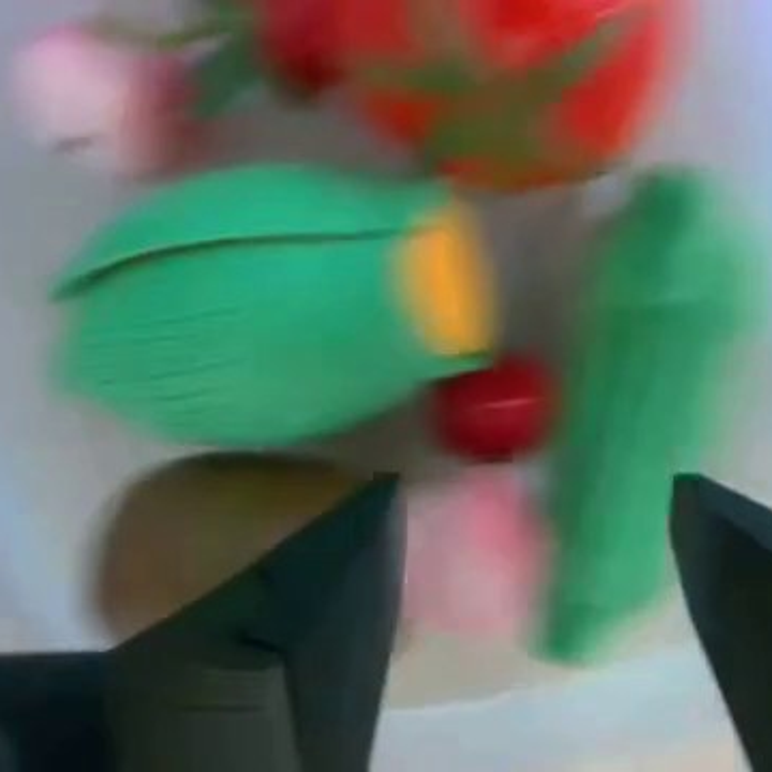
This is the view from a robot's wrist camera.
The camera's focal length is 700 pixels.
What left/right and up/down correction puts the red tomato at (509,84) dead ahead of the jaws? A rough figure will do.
You'd go 1 cm to the left and 6 cm up.
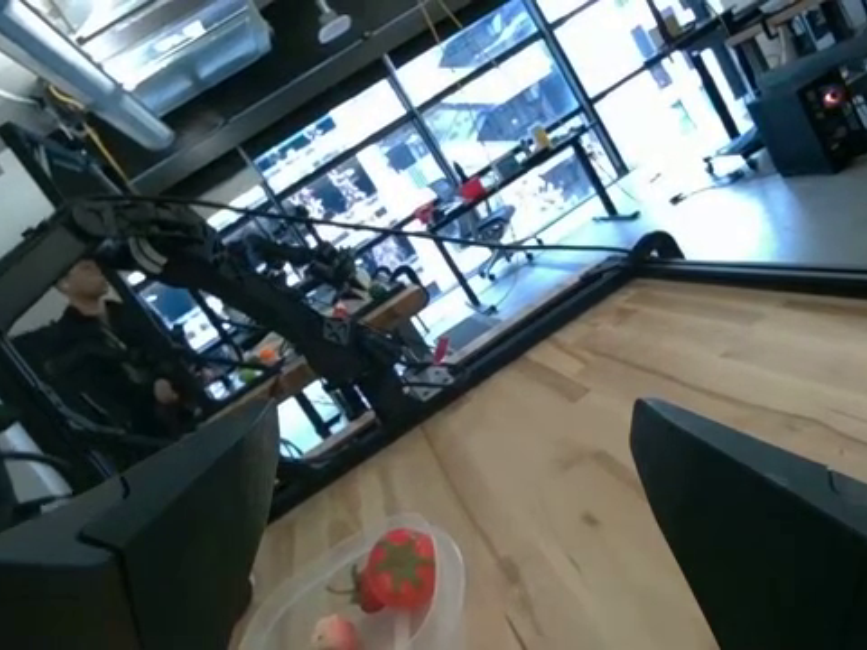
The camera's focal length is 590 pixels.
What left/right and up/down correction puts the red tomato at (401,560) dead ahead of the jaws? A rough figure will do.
You'd go 2 cm to the left and 24 cm down.
